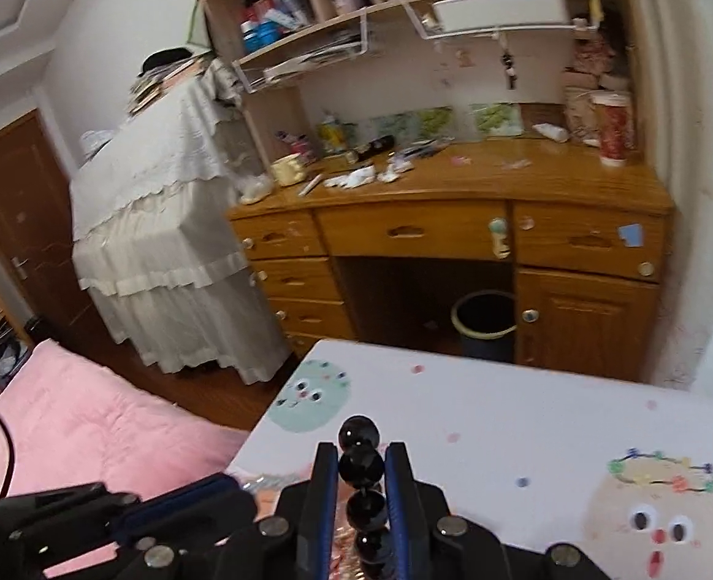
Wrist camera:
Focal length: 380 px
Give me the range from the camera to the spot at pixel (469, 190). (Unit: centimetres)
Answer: It's 72.4 centimetres away.
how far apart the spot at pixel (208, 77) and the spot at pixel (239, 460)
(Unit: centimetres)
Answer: approx 117.6 centimetres
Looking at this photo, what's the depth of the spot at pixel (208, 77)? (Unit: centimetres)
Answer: That's 104.1 centimetres.
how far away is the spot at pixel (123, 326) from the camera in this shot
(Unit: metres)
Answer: It's roughly 2.128 metres from the lens.
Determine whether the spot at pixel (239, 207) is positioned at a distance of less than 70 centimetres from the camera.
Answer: no
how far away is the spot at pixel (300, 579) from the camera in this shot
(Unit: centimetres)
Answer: Approximately 5.7 centimetres.
